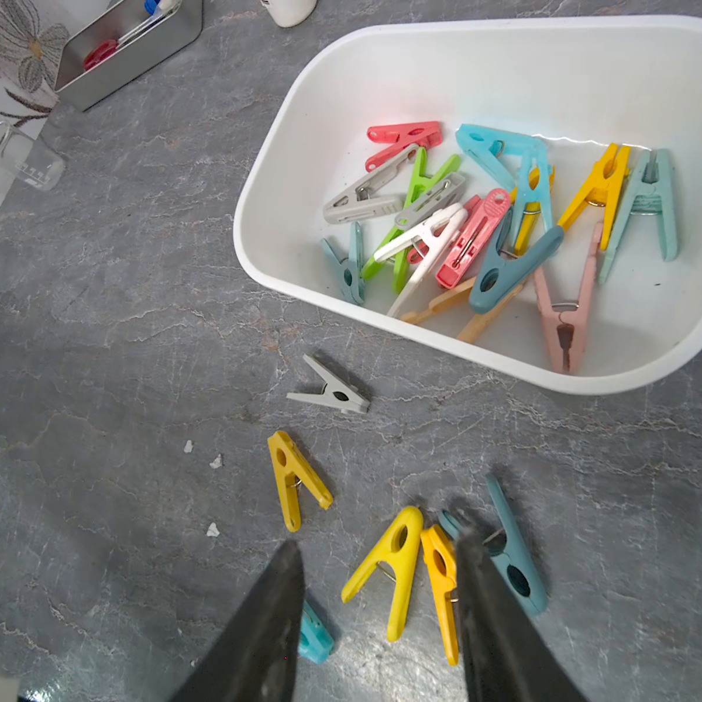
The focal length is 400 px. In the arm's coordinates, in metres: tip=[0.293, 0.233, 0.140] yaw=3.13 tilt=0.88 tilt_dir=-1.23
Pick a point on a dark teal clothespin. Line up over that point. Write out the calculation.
Dark teal clothespin: pixel (515, 558)
Going straight down, the gripper lands at: (465, 530)
Gap right in the picture ≈ 0.023 m
Gap up in the picture ≈ -0.011 m
Picture right, in the arm's axes = (cos(yaw), sin(yaw)) = (cos(3.13), sin(3.13)) = (-1.000, 0.012)
Picture up, in the arm's axes = (-sin(yaw), cos(yaw)) = (-0.012, -1.000)
Move = gap right · picture right + gap up · picture up = 0.023 · (-1.000, 0.012) + (-0.011) · (-0.012, -1.000) = (-0.023, 0.011) m
Goal = tip + move = (0.293, 0.233) + (-0.023, 0.011) = (0.270, 0.244) m
Length of the move = √((-0.023)² + 0.011²) = 0.025 m
Lined up already (within 0.02 m)? 0.025 ≥ 0.02, so no
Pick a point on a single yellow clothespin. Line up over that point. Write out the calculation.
Single yellow clothespin: pixel (296, 480)
Going straight down, the gripper lands at: (465, 530)
Gap right in the picture ≈ -0.105 m
Gap up in the picture ≈ 0.023 m
Picture right, in the arm's axes = (cos(yaw), sin(yaw)) = (cos(3.13), sin(3.13)) = (-1.000, 0.012)
Picture up, in the arm's axes = (-sin(yaw), cos(yaw)) = (-0.012, -1.000)
Move = gap right · picture right + gap up · picture up = -0.105 · (-1.000, 0.012) + 0.023 · (-0.012, -1.000) = (0.105, -0.024) m
Goal = tip + move = (0.293, 0.233) + (0.105, -0.024) = (0.398, 0.209) m
Length of the move = √(0.105² + (-0.024)²) = 0.108 m
Lined up already (within 0.02 m)? 0.108 ≥ 0.02, so no
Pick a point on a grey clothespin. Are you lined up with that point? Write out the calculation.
Grey clothespin: pixel (333, 395)
Going straight down, the gripper lands at: (465, 530)
Gap right in the picture ≈ -0.075 m
Gap up in the picture ≈ 0.069 m
Picture right, in the arm's axes = (cos(yaw), sin(yaw)) = (cos(3.13), sin(3.13)) = (-1.000, 0.012)
Picture up, in the arm's axes = (-sin(yaw), cos(yaw)) = (-0.012, -1.000)
Move = gap right · picture right + gap up · picture up = -0.075 · (-1.000, 0.012) + 0.069 · (-0.012, -1.000) = (0.074, -0.070) m
Goal = tip + move = (0.293, 0.233) + (0.074, -0.070) = (0.367, 0.163) m
Length of the move = √(0.074² + (-0.070)²) = 0.102 m
Lined up (within 0.02 m)? 0.102 ≥ 0.02, so no
